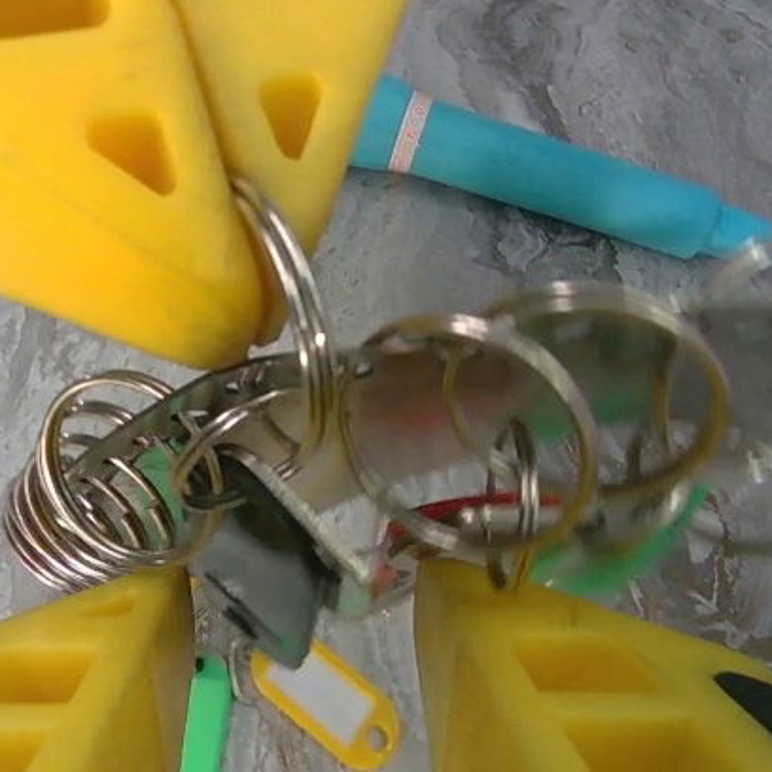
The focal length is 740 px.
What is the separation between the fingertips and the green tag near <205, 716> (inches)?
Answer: Roughly 5.0 inches.
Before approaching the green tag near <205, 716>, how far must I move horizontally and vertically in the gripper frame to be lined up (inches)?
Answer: Left by 1.0 inches / down by 4.2 inches.
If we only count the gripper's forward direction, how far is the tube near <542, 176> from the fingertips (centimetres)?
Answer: Roughly 24.6 centimetres.
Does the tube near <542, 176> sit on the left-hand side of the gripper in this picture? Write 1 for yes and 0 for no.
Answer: 0
